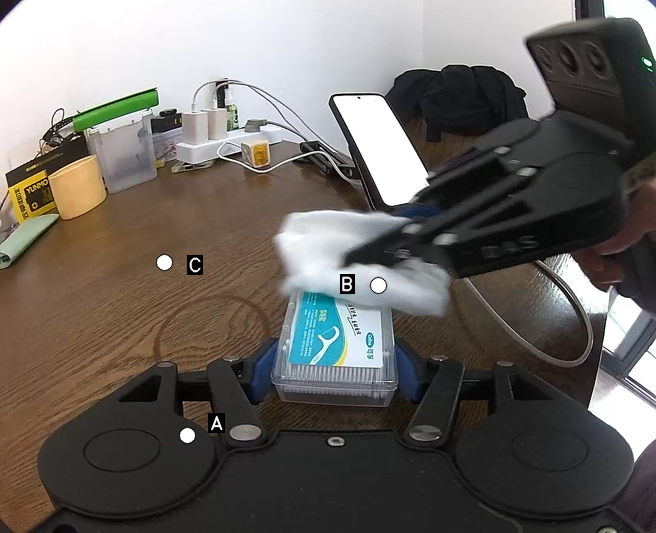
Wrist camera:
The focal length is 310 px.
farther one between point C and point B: Point C
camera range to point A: 2.0 inches
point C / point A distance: 8.6 inches
